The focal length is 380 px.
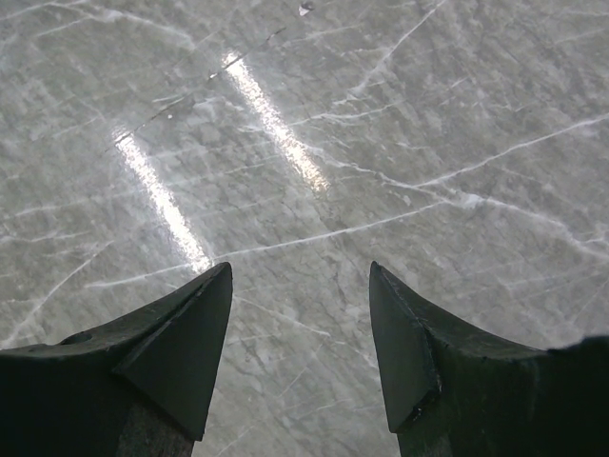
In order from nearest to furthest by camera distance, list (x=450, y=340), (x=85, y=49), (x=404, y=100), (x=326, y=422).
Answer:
1. (x=450, y=340)
2. (x=326, y=422)
3. (x=404, y=100)
4. (x=85, y=49)

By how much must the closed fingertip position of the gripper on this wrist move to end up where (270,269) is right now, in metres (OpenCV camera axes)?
(-0.031, 0.019, 0.179)

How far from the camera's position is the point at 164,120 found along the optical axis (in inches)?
13.72

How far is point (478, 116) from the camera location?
33.0 centimetres

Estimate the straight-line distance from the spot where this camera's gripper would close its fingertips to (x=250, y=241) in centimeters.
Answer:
18.9

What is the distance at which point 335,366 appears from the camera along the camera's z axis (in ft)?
1.04

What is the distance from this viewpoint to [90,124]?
35.3 cm

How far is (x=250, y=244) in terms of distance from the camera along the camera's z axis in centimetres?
33.2

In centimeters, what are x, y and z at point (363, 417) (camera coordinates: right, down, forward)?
(4.3, 16.0, 31.2)

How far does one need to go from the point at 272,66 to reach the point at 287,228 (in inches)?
5.97

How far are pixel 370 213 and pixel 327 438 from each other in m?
0.19

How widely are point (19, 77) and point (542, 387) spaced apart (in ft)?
1.56

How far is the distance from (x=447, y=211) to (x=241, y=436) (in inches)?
10.29

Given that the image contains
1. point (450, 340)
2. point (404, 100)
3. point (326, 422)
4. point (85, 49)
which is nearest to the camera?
point (450, 340)

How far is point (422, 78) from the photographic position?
1.104 ft

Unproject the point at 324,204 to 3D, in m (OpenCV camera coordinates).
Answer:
(0.012, -0.020, 0.331)

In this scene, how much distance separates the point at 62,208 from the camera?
34.7 centimetres

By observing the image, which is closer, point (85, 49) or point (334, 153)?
point (334, 153)

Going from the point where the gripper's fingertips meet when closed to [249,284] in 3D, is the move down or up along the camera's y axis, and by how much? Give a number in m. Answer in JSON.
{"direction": "down", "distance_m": 0.032}

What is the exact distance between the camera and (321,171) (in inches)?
13.15

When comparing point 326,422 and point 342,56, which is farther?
point 342,56

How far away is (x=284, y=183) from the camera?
0.34 meters

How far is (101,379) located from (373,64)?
343 mm

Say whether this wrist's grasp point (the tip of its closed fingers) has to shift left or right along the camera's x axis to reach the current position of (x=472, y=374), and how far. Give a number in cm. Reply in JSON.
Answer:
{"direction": "right", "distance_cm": 2.7}

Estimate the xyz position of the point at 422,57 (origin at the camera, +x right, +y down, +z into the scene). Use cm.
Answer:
(10.1, -15.4, 33.8)

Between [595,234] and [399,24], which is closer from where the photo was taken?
[595,234]

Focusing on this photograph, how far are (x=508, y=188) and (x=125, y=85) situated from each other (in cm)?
36.5
